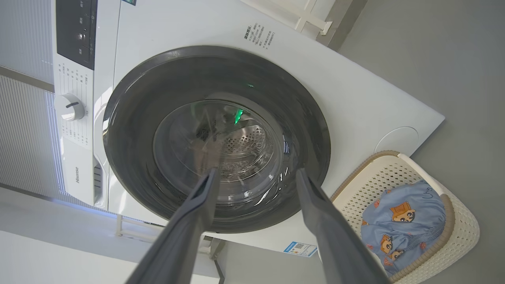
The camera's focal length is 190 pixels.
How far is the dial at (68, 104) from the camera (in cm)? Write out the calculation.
Actual span ~ 5.0 cm
Opposite edges: (66, 94), (72, 120)
Span in pixels = sqrt((72 - 66)**2 + (120 - 94)**2) = 27 px
Distance = focal length * actual span / span in pixels = 190 * 5.0 / 27 = 35.2 cm
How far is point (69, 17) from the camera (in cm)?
29.7
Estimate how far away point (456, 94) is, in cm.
42.3
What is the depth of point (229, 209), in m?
0.51
